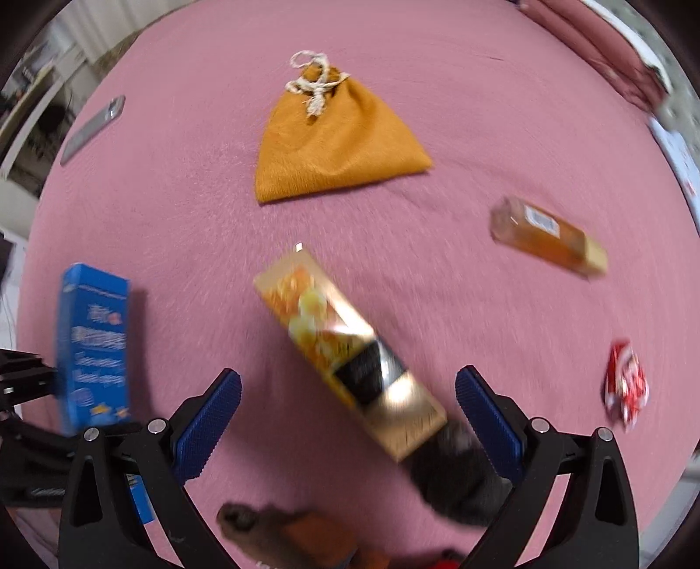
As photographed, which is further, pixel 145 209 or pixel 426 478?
pixel 145 209

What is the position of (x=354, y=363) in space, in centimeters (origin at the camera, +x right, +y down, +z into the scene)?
(0.3, 3.3, 12.4)

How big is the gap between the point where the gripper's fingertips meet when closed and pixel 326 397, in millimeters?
34

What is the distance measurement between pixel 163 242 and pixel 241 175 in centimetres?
7.9

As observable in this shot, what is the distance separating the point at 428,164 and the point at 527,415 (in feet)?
0.633

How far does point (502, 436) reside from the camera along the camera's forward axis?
6.6 centimetres

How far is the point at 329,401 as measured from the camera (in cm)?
14.9

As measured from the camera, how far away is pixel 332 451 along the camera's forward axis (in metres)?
0.142

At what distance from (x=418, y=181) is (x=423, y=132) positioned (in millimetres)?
57

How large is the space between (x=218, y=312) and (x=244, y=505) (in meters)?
0.135

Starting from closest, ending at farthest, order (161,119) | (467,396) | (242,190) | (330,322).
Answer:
(467,396), (330,322), (242,190), (161,119)

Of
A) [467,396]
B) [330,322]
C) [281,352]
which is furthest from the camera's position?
[281,352]

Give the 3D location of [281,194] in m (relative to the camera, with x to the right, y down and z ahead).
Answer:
(-0.045, -0.066, 0.165)

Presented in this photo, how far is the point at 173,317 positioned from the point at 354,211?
0.144 m

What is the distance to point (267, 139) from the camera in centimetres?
16.2

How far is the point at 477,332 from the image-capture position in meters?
0.158

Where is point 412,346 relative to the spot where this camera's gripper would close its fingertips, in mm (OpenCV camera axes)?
(37, -5, 27)

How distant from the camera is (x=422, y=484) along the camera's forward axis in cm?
13.7

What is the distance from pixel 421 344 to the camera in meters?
0.156

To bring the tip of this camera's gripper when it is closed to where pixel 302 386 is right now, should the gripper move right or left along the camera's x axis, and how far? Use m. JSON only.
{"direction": "left", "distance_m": 0.028}

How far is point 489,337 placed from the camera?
6.19 inches

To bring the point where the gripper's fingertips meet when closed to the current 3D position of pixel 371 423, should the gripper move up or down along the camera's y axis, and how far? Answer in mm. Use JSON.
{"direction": "down", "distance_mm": 25}

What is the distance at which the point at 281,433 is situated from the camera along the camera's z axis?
143 mm

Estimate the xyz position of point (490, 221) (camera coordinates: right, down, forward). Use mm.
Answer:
(105, -54, 175)

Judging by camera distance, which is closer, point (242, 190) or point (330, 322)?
point (330, 322)

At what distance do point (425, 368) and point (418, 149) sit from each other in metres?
0.147

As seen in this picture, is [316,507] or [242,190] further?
[242,190]
